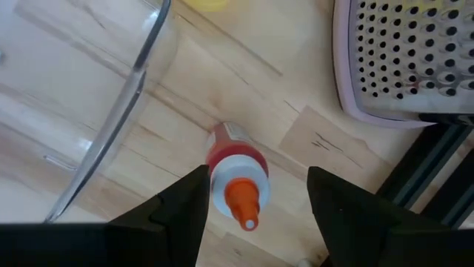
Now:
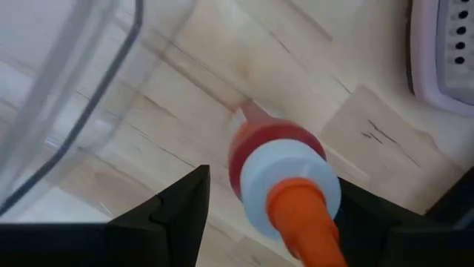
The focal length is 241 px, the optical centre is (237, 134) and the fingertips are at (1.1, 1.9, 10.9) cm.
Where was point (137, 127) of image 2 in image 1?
[134, 150]
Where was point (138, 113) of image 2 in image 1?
[135, 139]
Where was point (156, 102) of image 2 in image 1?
[149, 129]
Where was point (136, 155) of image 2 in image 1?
[134, 172]
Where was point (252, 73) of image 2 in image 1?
[222, 103]
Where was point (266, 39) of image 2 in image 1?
[232, 77]
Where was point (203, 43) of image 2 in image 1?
[183, 82]
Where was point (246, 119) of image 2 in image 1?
[216, 140]
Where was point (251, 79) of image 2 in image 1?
[222, 107]
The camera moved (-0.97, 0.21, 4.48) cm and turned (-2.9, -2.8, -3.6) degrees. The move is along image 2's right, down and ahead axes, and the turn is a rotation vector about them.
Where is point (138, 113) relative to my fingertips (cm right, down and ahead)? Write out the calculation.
Same point in image 1: (135, 139)
Lens distortion: small
Corrected for the turn = (135, 139) rotated by (2.9, 2.8, 3.6) degrees = (149, 121)
Disparity in x = 149 - 138 = 11 px
Pixels from centre = 149 - 237 = -88 px
Depth = (focal length * move right - pixels from centre * move ahead) / disparity = (241 * (-0.97) - (-88) * 4.48) / 11 = (-233.77 - (-394.24)) / 11 = 160.47 / 11 = 14.6 cm
Right of the camera = (x - centre x) * depth / focal length = (138 - 237) * 14.6 / 241 = -6.0 cm
Down from the camera = (y - centre y) * depth / focal length = (113 - 134) * 14.6 / 241 = -1.3 cm
Offset = (right, down, depth) - fingertips = (-6.0, -1.3, 14.6) - (1.1, 1.9, 10.9) = (-7.1, -3.2, 3.7) cm
Is that point where the fingertips would close? no
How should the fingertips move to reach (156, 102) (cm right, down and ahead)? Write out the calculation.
Same point in image 1: (149, 129)
Lens distortion: small
Corrected for the turn = (149, 129) rotated by (2.9, 2.8, 3.6) degrees = (163, 112)
Disparity in y = 112 - 102 = 10 px
Pixels from centre = 112 - 134 = -22 px
Depth = (focal length * move down - pixels from centre * move ahead) / disparity = (241 * 0.21 - (-22) * 4.48) / 10 = (50.61 - (-98.56)) / 10 = 149.17 / 10 = 14.9 cm
Right of the camera = (x - centre x) * depth / focal length = (156 - 237) * 14.9 / 241 = -5.0 cm
Down from the camera = (y - centre y) * depth / focal length = (102 - 134) * 14.9 / 241 = -2.0 cm
Offset = (right, down, depth) - fingertips = (-5.0, -2.0, 14.9) - (1.1, 1.9, 10.9) = (-6.1, -3.9, 4.0) cm
Is that point where the fingertips would close? no
